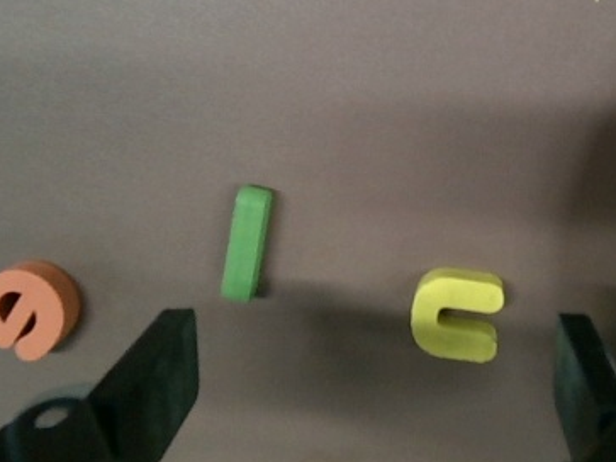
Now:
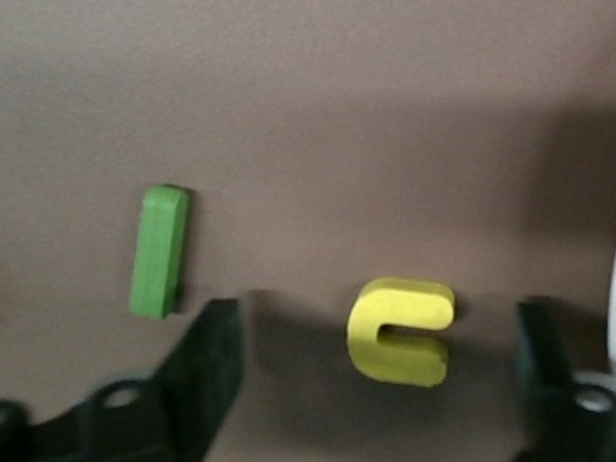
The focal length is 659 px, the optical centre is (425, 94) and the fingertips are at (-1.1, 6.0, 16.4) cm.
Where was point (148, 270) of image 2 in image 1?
[238, 260]
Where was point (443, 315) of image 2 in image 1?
[495, 300]
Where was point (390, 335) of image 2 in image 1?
[449, 317]
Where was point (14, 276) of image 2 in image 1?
[115, 263]
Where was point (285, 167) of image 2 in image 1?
[358, 170]
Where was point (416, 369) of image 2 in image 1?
[471, 347]
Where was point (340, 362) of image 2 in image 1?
[404, 341]
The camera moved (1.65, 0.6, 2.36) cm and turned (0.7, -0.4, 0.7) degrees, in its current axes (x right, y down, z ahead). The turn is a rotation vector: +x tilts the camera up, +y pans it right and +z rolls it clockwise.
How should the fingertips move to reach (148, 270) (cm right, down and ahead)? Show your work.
In image 1: (238, 260)
Lens distortion: small
Corrected for the turn = (238, 260) rotated by (-0.7, 0.4, -0.7) degrees = (244, 271)
Parallax in x = 244 - 148 = 96 px
Pixels from centre = 244 - 425 = -181 px
Depth = (focal length * move right - pixels from centre * move ahead) / parallax = (659 * 1.65 - (-181) * 2.36) / 96 = (1087.35 - (-427.16)) / 96 = 1514.51 / 96 = 15.8 cm
Right of the camera = (x - centre x) * depth / focal length = (148 - 425) * 15.8 / 659 = -6.6 cm
Down from the camera = (y - centre y) * depth / focal length = (270 - 94) * 15.8 / 659 = 4.2 cm
Offset = (right, down, depth) - fingertips = (-6.6, 4.2, 15.8) - (-1.1, 6.0, 16.4) = (-5.5, -1.8, -0.6) cm
Would closing now pinch that exact spot? no
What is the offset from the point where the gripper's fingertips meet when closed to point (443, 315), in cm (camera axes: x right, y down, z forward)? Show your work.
In image 1: (495, 300)
Lens distortion: small
Corrected for the turn = (495, 300) rotated by (-0.7, 0.4, -0.7) degrees = (503, 308)
Parallax in x = 503 - 443 = 60 px
Pixels from centre = 503 - 425 = 78 px
Depth = (focal length * move right - pixels from centre * move ahead) / parallax = (659 * 1.65 - 78 * 2.36) / 60 = (1087.35 - 184.08) / 60 = 903.27 / 60 = 15.1 cm
Right of the camera = (x - centre x) * depth / focal length = (443 - 425) * 15.1 / 659 = 0.4 cm
Down from the camera = (y - centre y) * depth / focal length = (315 - 94) * 15.1 / 659 = 5.1 cm
Offset = (right, down, depth) - fingertips = (0.4, 5.1, 15.1) - (-1.1, 6.0, 16.4) = (1.5, -0.9, -1.3) cm
Would closing now pinch that exact spot? maybe
